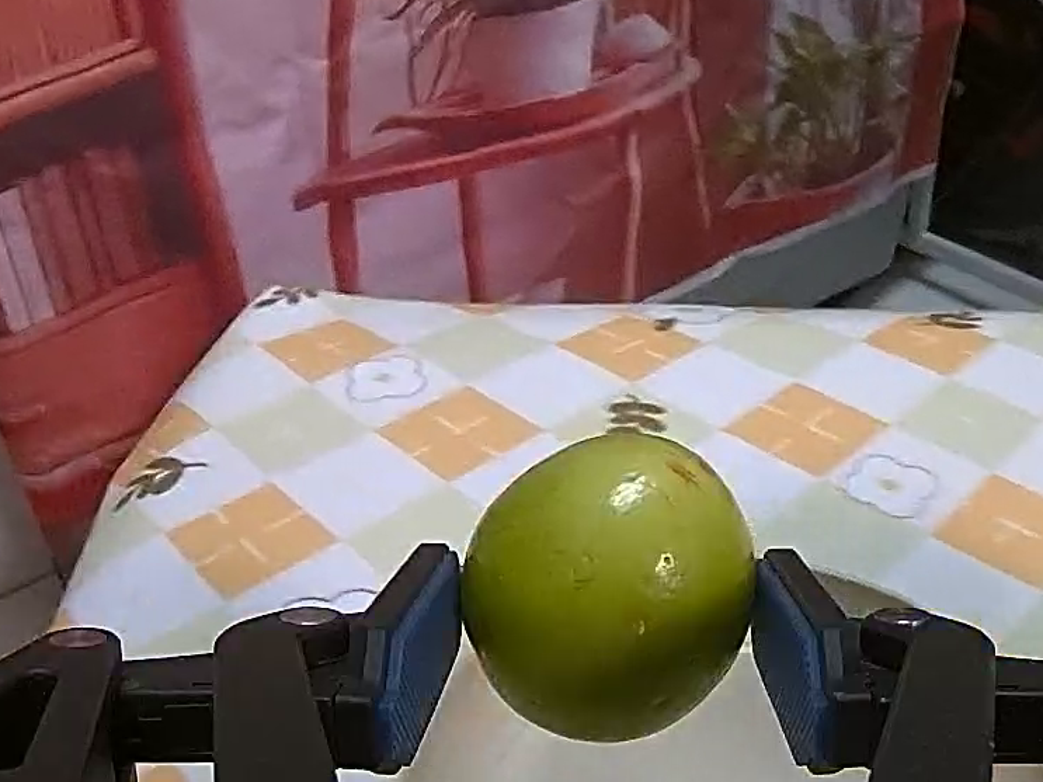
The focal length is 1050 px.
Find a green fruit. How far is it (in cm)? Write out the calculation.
Position in the image: (609, 573)
Opposite edges: (479, 655), (744, 522)
Span in the image = sqrt((744 - 479)^2 + (655 - 522)^2) = 297 px
Actual span: about 4.3 cm
Depth = focal length * actual span / span in the image = 1050 * 4.3 / 297 = 15.2 cm
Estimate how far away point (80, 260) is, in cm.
67.9
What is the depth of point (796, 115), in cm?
119.7
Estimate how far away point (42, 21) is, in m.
0.599
